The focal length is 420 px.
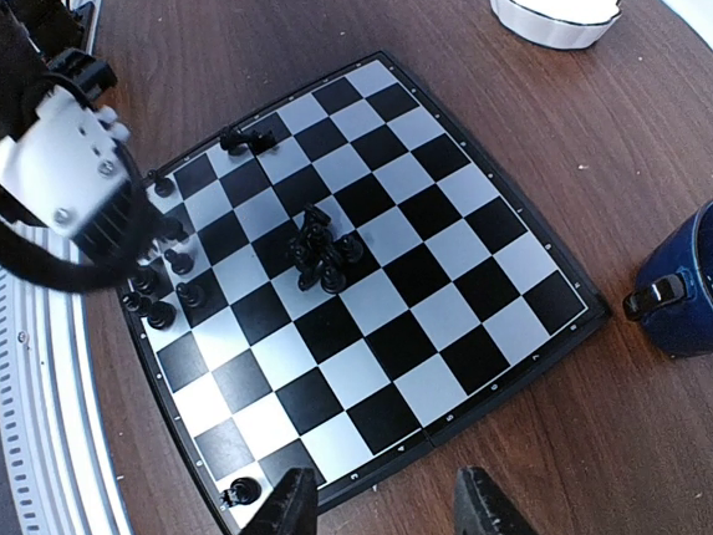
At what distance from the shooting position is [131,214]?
0.141 metres

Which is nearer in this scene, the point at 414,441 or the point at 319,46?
the point at 414,441

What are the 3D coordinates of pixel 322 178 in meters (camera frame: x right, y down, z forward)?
(-0.024, -0.062, 0.290)

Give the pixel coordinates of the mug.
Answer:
(708, 274)

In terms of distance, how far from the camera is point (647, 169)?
285 mm

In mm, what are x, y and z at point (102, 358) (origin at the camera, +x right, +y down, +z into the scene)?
(-196, 70, 281)

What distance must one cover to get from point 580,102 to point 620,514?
0.326 metres

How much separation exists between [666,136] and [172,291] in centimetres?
42.5

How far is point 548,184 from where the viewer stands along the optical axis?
28.9cm

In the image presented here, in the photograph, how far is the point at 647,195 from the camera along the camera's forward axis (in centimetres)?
27.7

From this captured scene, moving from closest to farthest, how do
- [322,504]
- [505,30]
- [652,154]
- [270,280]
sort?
[322,504] → [270,280] → [652,154] → [505,30]

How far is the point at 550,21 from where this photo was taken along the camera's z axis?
0.971 ft

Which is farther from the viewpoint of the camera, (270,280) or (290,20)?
(290,20)

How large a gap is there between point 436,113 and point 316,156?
0.312 ft

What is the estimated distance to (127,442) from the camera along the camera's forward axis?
258 millimetres

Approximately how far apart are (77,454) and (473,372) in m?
0.298

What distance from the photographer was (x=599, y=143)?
11.69 inches

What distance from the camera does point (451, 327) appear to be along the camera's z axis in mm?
246
